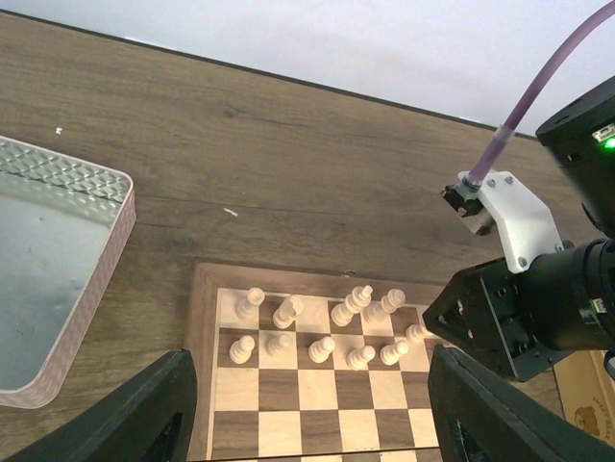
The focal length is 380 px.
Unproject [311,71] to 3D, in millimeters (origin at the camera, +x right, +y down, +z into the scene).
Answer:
(1, -244, 565)

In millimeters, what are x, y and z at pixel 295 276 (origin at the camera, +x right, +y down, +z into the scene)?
(-14, 38, 335)

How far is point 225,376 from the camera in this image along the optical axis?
0.270 m

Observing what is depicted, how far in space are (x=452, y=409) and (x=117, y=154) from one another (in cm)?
38.4

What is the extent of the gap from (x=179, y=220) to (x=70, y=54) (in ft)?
0.821

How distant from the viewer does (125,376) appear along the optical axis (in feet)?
0.889

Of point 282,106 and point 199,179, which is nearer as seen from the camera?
point 199,179

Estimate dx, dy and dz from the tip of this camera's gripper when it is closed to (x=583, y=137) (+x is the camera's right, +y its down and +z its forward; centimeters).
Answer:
(10.8, -7.3, 5.4)

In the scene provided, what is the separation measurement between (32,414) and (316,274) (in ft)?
0.744

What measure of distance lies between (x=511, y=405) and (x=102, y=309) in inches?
11.88

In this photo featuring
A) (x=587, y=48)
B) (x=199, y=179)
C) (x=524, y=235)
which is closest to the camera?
(x=524, y=235)

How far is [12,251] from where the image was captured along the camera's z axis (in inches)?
11.36

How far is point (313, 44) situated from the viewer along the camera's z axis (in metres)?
0.528

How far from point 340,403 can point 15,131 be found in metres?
0.378

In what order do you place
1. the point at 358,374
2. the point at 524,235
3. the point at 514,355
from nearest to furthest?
1. the point at 514,355
2. the point at 524,235
3. the point at 358,374

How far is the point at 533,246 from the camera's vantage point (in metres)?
0.229

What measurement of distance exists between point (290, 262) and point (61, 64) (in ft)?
1.094

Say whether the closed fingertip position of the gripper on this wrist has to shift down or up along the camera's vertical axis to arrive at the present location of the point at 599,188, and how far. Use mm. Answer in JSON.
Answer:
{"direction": "up", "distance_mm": 54}

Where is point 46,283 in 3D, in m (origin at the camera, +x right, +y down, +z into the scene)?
(-0.202, 0.037, 0.284)

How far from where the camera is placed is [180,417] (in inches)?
3.31

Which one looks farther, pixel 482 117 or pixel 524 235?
pixel 482 117

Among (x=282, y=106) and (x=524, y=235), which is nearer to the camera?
(x=524, y=235)

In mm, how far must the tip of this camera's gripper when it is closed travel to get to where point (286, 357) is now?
208

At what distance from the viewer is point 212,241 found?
0.354 metres

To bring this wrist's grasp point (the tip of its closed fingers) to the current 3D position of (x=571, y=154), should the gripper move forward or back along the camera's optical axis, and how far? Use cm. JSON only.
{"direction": "forward", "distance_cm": 6.1}

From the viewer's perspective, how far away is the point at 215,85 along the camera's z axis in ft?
1.557

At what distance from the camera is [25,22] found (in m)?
0.424
